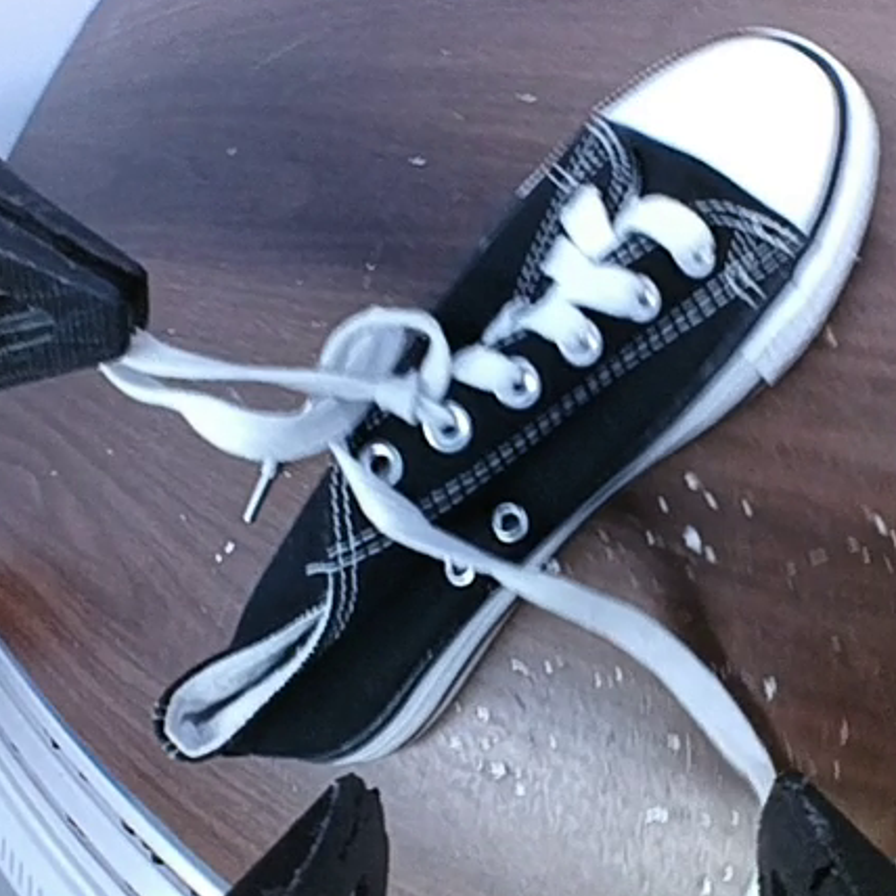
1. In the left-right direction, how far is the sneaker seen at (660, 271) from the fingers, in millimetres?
right by 21
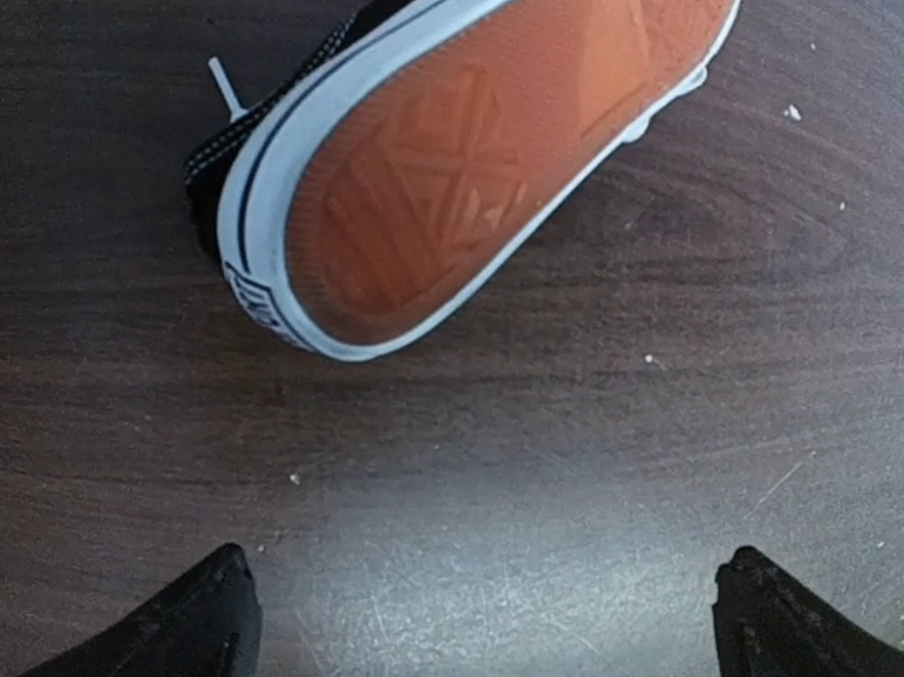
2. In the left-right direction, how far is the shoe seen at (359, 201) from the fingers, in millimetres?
left by 25
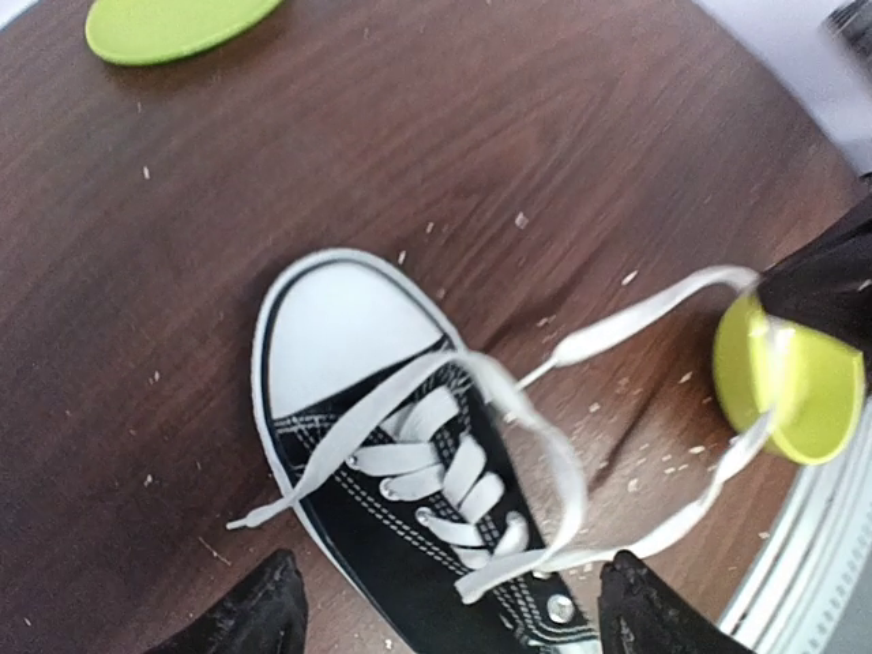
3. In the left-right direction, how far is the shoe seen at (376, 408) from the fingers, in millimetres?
left by 26
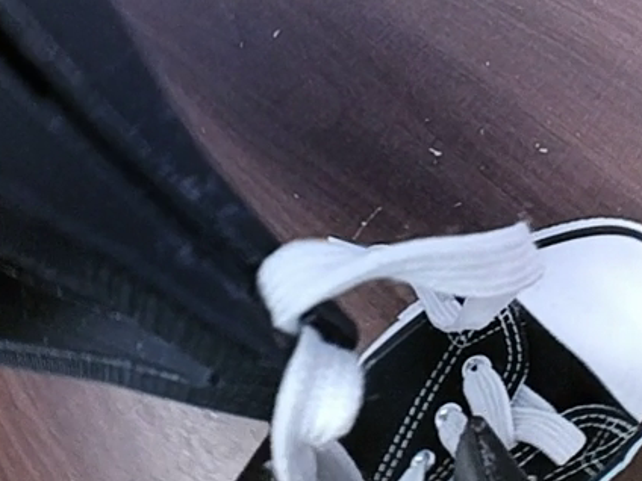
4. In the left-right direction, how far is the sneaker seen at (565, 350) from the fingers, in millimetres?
right by 55
